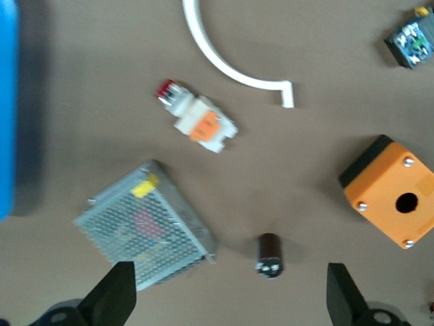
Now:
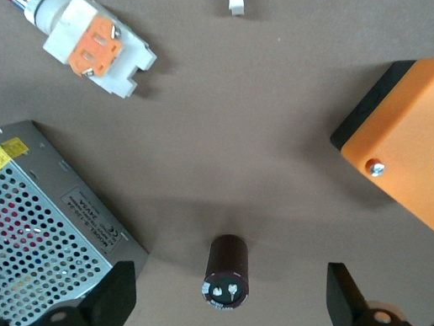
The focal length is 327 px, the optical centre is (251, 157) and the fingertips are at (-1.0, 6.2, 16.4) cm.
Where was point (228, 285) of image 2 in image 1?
[273, 265]
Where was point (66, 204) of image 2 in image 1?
[180, 213]
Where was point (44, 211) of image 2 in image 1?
[169, 217]
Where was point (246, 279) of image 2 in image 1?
[283, 261]
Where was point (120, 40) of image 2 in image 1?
[219, 122]
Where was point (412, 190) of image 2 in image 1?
[382, 219]
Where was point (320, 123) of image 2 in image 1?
[332, 168]
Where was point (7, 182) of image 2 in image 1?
[149, 200]
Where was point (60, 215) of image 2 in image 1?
[178, 220]
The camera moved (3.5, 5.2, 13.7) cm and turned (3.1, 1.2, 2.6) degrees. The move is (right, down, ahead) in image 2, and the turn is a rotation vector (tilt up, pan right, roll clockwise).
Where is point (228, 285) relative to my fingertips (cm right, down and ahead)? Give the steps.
In image 1: (273, 265)
Lens distortion: small
Without the rotation = (273, 265) rotated by (-3.1, -1.2, -2.6) degrees = (272, 284)
Parallax in x = 272 - 228 = 44 px
Pixels from centre = 272 - 251 = 21 px
Depth = (focal length * move right - pixels from centre * move ahead) / parallax = (327 * 3.5 - 21 * 13.7) / 44 = (1144.5 - 287.7) / 44 = 856.8 / 44 = 19.5 cm
Right of the camera = (x - centre x) * depth / focal length = (228 - 251) * 19.5 / 327 = -1.4 cm
Down from the camera = (y - centre y) * depth / focal length = (285 - 157) * 19.5 / 327 = 7.6 cm
From the fingertips = (right, down, depth) - fingertips = (-1.4, 7.6, 19.5) - (-1.0, 6.2, 16.4) = (-0.4, 1.4, 3.1) cm
Would the fingertips close on that exact spot? no
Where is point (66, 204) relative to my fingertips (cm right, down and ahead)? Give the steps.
In image 1: (180, 213)
Lens distortion: small
Without the rotation = (180, 213) rotated by (-3.1, -1.2, -2.6) degrees = (175, 235)
Parallax in x = 175 - 66 = 109 px
Pixels from centre = 175 - 251 = -76 px
Depth = (focal length * move right - pixels from centre * move ahead) / parallax = (327 * 3.5 - (-76) * 13.7) / 109 = (1144.5 - (-1041.2)) / 109 = 2185.7 / 109 = 20.1 cm
Right of the camera = (x - centre x) * depth / focal length = (66 - 251) * 20.1 / 327 = -11.4 cm
Down from the camera = (y - centre y) * depth / focal length = (204 - 157) * 20.1 / 327 = 2.9 cm
From the fingertips = (right, down, depth) - fingertips = (-11.4, 2.9, 20.1) - (-1.0, 6.2, 16.4) = (-10.4, -3.3, 3.7) cm
Would the fingertips close on that exact spot? no
